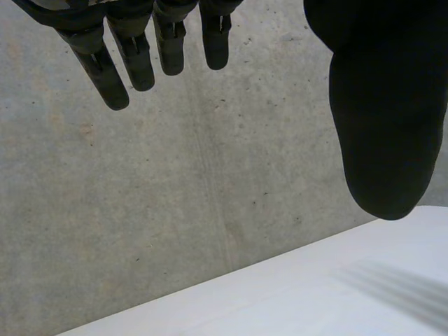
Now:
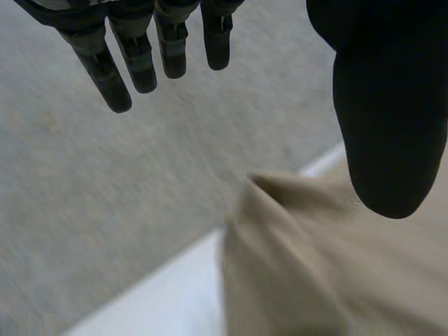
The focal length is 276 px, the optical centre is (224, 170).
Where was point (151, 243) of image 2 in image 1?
[140, 275]
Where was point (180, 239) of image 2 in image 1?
[170, 279]
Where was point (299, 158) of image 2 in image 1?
[309, 231]
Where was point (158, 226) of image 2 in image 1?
[153, 259]
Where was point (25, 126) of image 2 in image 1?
[64, 129]
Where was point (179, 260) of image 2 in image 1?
[162, 300]
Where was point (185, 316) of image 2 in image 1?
out of view
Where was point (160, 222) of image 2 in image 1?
[156, 255]
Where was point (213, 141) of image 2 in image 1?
[230, 191]
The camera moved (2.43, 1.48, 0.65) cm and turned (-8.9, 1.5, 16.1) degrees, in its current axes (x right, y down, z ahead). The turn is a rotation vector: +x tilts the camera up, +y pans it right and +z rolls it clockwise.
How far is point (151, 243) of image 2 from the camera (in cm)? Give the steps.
Match in image 1: (140, 275)
Lens distortion: small
Without the rotation = (140, 275) rotated by (8.9, -1.5, -16.1) degrees = (162, 248)
Disparity in x = 162 - 151 = 11 px
Pixels from centre = 162 - 224 = -62 px
Depth = (focal length * move right - pixels from centre * move ahead) / disparity = (276 * 2.43 - (-62) * 0.65) / 11 = (670.68 - (-40.3)) / 11 = 710.98 / 11 = 64.6 cm
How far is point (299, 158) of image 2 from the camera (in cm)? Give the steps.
Match in image 1: (309, 231)
Lens distortion: small
Without the rotation = (309, 231) rotated by (8.9, -1.5, -16.1) degrees = (307, 163)
Disparity in x = 307 - 299 = 8 px, too small to triangulate
Depth by eye: about 77.0 cm
